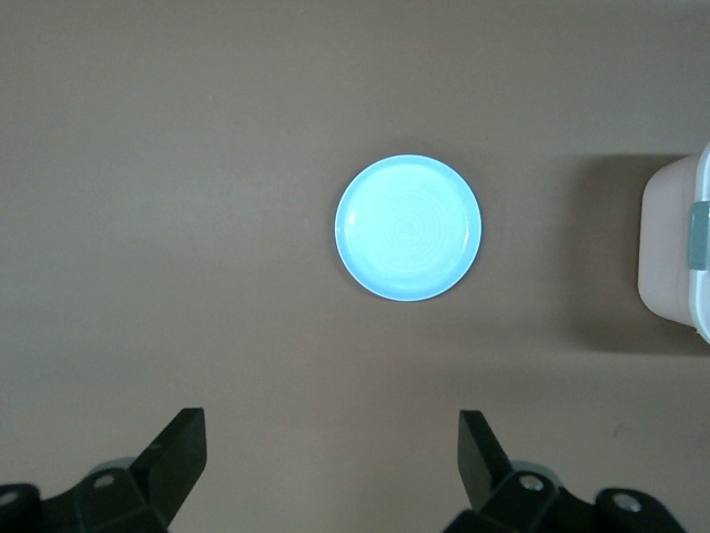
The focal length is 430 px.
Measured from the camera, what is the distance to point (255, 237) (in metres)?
0.57

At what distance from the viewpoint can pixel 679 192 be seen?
0.46 m

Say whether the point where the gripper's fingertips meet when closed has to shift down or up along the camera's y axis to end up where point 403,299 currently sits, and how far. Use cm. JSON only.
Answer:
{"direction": "up", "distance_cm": 2.6}

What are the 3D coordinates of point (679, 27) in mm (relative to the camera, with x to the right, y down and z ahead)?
(406, -309, 542)

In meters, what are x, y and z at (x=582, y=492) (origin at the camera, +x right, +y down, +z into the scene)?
(0.300, 0.296, 0.570)

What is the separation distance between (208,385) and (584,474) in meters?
0.52

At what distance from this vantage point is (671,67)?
54.4 cm

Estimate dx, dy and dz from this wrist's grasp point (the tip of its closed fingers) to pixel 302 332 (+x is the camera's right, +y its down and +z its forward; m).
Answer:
(-0.065, 0.020, 0.413)

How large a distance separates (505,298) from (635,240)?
18.3cm

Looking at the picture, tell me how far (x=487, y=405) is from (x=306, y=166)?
39.9 cm

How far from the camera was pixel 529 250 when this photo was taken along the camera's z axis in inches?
22.08

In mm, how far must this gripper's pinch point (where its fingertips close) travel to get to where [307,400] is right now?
435

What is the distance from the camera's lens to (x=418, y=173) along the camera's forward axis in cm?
55.4

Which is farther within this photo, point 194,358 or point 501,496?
point 194,358

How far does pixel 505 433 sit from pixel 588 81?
0.47 meters

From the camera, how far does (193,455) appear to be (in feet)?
0.47

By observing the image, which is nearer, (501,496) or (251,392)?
(501,496)

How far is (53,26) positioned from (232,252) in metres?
0.39

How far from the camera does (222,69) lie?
567mm

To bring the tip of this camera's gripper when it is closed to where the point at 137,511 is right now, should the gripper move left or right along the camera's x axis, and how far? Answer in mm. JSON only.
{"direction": "left", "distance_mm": 36}

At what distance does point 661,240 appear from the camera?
49.3 cm

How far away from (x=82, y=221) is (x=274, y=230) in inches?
10.48

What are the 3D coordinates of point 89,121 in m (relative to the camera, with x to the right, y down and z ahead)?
(-0.365, -0.203, 0.577)

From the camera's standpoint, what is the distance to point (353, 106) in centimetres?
56.2
